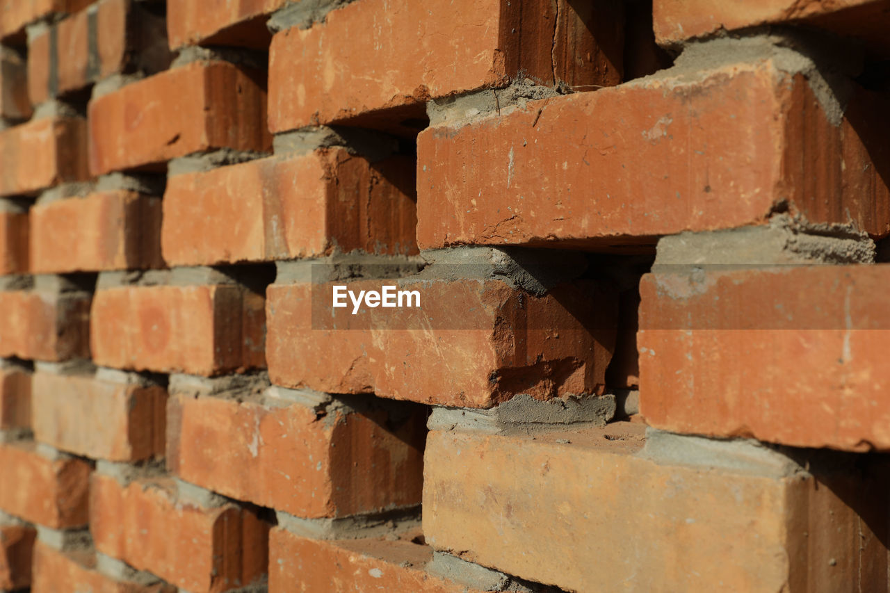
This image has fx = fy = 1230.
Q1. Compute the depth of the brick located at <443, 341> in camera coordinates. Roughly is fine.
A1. ~65 centimetres

